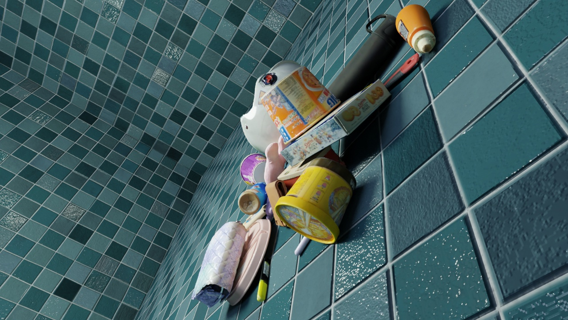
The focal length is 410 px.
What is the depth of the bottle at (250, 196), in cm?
114.5
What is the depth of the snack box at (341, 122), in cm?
82.9
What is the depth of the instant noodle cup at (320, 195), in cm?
71.6
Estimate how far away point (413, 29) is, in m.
0.758
